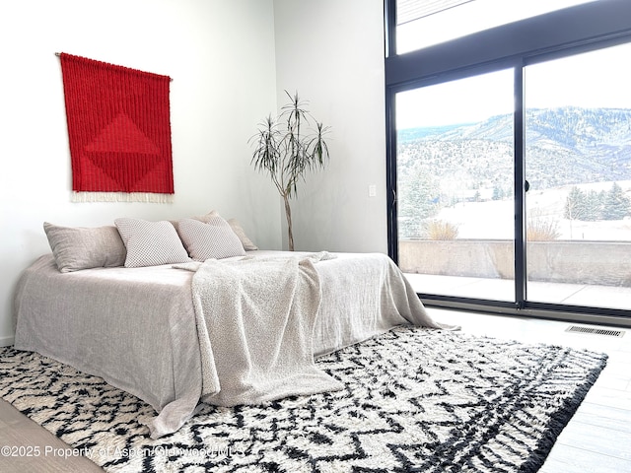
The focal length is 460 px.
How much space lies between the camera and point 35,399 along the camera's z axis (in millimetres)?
2172

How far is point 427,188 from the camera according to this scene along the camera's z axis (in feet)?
14.1

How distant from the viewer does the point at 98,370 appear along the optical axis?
245cm

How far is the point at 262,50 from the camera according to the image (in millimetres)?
5129

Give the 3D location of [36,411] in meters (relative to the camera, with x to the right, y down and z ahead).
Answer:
(-1.22, 0.77, 2.02)

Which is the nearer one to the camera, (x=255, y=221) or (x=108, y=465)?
(x=108, y=465)

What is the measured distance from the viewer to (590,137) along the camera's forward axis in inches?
134

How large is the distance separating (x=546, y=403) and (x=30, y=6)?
4111mm

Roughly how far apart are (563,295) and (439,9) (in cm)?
270

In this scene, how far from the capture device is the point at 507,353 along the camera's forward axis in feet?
8.70

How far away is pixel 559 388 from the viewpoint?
2107 mm

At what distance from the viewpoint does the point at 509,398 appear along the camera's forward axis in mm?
2012

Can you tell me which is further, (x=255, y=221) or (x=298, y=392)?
(x=255, y=221)

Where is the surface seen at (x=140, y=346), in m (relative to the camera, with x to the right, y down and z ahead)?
(-0.82, 0.51, 2.15)

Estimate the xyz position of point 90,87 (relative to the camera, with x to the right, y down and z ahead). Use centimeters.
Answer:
(-179, -118, 365)

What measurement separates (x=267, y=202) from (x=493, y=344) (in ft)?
9.90

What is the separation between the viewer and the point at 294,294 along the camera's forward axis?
2455 millimetres

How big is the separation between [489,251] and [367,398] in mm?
2334

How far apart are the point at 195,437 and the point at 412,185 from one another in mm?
3228

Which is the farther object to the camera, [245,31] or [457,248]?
[245,31]

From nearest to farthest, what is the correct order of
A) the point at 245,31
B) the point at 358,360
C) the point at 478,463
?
the point at 478,463 → the point at 358,360 → the point at 245,31

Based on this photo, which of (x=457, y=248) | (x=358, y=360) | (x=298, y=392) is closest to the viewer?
(x=298, y=392)

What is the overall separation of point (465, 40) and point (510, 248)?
180 centimetres
